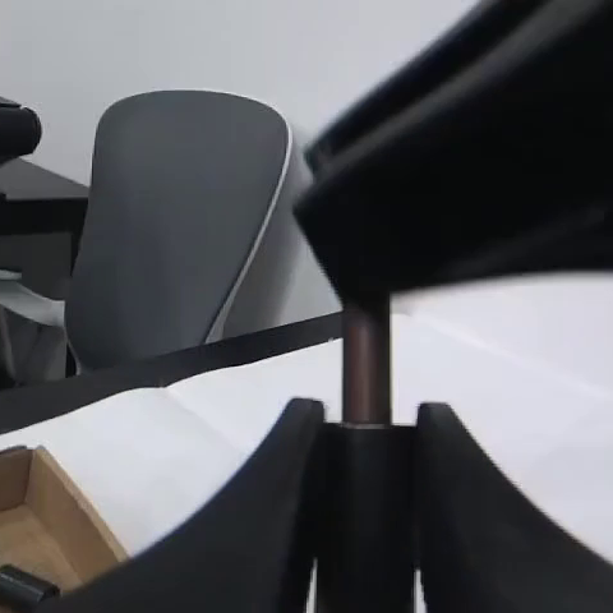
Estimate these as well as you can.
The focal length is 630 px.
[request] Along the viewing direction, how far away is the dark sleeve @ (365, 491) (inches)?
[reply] Depth: 4.1 inches.
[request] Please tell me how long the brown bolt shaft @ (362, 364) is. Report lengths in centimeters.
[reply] I'd say 2.1 centimeters.
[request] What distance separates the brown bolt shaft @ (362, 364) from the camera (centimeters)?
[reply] About 11.0 centimeters.
